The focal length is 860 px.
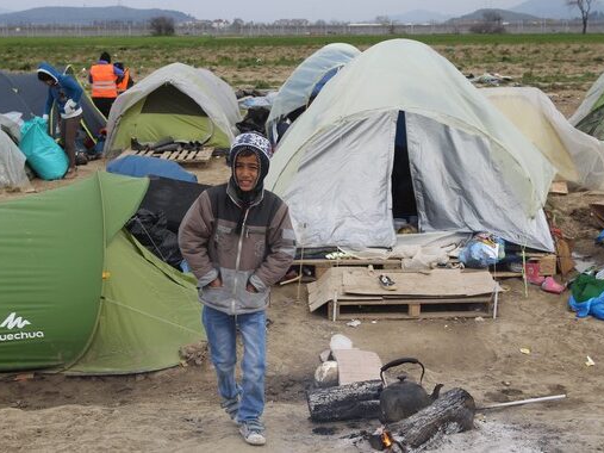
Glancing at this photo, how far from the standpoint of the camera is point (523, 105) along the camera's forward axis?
43.3ft

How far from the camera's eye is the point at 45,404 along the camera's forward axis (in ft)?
21.3

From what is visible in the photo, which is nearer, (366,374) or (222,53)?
(366,374)

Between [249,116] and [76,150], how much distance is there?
369cm

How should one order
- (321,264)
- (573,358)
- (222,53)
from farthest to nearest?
1. (222,53)
2. (321,264)
3. (573,358)

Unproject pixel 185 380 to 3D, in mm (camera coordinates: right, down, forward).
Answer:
(-924, 1222, 6855)

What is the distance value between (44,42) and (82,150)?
5942 centimetres

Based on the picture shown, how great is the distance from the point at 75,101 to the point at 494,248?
26.3 ft

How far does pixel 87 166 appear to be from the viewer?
1525 cm

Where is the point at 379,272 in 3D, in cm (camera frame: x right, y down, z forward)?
(77, 46, 864)

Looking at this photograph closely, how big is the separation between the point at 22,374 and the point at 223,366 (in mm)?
2390

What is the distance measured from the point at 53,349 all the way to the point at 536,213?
5293mm

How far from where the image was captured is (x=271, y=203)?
502 cm

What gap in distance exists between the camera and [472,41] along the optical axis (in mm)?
66288

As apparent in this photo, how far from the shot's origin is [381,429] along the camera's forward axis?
519 cm

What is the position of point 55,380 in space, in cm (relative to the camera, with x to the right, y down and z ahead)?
(-195, 122, 684)

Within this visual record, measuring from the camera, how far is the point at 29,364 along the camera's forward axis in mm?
6815

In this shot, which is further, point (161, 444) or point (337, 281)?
point (337, 281)

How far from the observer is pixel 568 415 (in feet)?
18.8

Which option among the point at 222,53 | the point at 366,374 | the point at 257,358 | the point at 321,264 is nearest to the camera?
the point at 257,358

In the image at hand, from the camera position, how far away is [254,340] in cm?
507

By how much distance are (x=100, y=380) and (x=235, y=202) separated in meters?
2.67

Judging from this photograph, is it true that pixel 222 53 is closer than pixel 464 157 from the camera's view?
No
